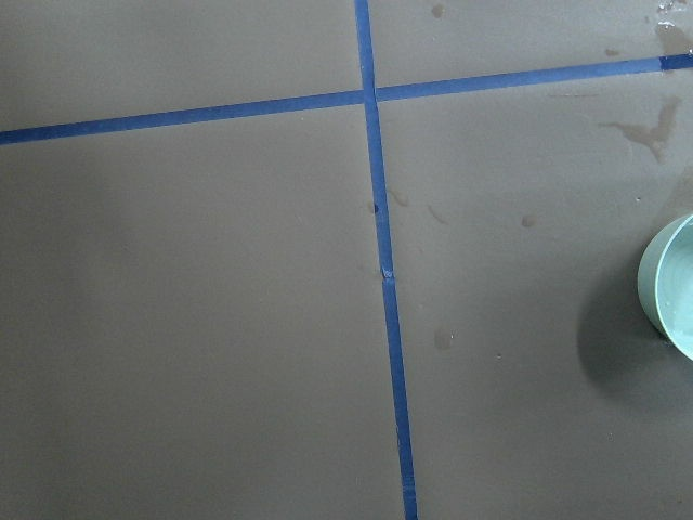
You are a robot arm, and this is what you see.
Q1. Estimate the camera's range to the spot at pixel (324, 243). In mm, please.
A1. 379

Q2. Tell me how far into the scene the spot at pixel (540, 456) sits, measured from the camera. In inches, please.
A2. 15.1

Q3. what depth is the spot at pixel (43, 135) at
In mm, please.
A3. 380

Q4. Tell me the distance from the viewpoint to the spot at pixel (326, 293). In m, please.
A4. 0.381

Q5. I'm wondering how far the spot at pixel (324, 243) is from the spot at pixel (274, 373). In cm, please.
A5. 10.7

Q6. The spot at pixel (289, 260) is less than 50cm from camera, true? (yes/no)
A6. yes

